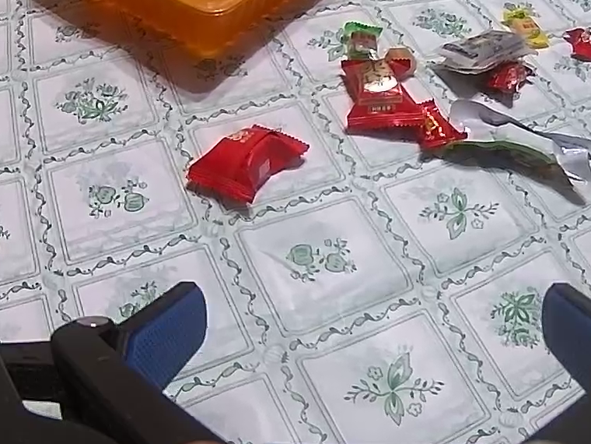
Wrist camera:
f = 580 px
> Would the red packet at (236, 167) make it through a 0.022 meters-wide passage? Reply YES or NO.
NO
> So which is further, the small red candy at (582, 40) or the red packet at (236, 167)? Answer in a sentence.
Comparing the small red candy at (582, 40) with the red packet at (236, 167), the object at greater depth is the small red candy.
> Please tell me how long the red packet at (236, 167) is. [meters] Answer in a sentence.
The longest measurement of the red packet at (236, 167) is around 0.058 meters.
